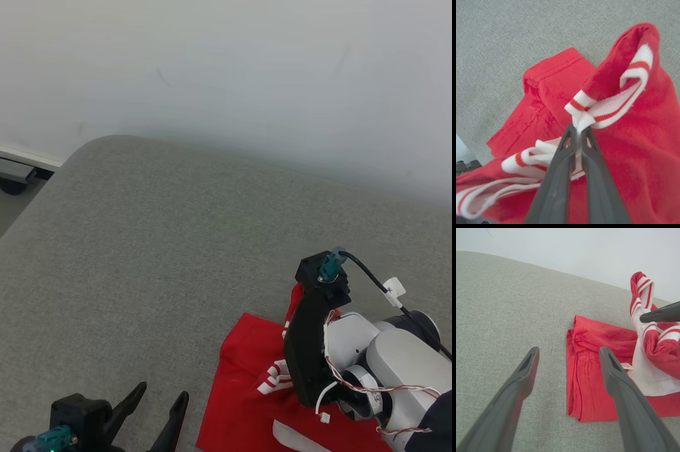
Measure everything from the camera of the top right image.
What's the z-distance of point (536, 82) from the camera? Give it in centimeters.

The depth is 15.8 cm.

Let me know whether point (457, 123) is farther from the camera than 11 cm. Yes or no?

yes

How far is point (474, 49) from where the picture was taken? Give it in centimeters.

The depth is 22.4 cm.

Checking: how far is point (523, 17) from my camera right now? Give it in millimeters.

Point (523, 17) sits about 210 mm away.

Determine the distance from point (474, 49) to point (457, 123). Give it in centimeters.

That's roughly 10.8 cm.

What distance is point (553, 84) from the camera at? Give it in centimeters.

Estimated at 15.6 cm.

